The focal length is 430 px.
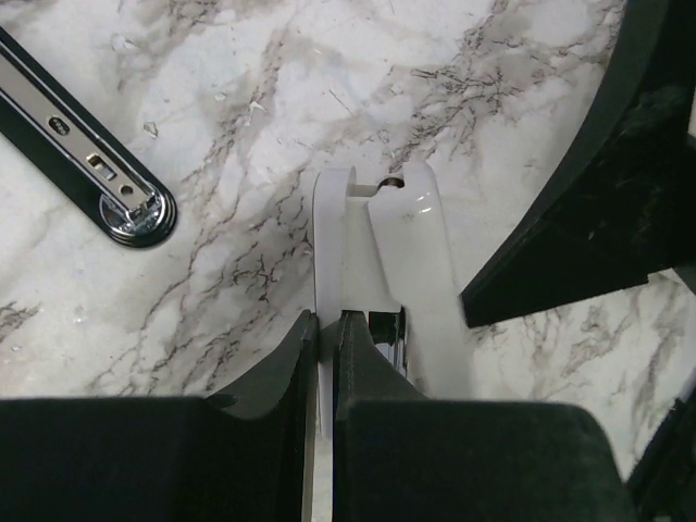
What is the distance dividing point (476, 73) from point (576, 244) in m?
0.210

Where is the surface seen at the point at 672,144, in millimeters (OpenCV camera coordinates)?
(94, -36, 124)

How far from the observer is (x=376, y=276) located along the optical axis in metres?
0.131

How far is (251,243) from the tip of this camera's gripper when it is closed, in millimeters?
106

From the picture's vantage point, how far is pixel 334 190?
0.122m

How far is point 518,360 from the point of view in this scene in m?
0.309

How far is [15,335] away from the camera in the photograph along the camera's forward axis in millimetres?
193

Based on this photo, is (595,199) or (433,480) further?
(595,199)

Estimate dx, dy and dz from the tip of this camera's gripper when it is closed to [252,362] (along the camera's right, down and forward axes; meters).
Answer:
(-0.047, 0.034, 0.085)

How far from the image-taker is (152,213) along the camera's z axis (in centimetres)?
20.8

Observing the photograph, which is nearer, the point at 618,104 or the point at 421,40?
the point at 618,104

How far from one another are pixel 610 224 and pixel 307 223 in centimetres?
15.8

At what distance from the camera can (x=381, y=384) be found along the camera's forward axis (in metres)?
0.083

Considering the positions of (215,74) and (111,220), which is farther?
(215,74)

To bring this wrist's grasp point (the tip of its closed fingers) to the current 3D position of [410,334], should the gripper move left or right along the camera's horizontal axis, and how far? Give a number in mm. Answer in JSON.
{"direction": "right", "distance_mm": 26}

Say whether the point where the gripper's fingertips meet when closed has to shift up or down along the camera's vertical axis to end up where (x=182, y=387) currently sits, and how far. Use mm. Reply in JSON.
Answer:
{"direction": "down", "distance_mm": 44}

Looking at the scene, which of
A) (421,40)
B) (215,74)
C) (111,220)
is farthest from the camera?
(421,40)

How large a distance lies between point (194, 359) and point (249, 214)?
0.272 feet

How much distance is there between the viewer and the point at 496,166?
12.18 inches

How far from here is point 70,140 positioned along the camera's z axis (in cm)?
18.1

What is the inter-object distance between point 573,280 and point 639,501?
1.033 feet

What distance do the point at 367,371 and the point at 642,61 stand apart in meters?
0.109

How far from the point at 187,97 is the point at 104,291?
0.362 ft

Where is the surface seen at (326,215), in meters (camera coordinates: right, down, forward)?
(-0.007, -0.015, 0.123)

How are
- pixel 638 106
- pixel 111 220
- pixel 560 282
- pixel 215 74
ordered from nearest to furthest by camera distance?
pixel 638 106 → pixel 560 282 → pixel 111 220 → pixel 215 74

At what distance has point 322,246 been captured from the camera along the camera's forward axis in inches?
4.99

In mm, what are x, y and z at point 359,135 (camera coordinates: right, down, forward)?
(5, -82, 267)
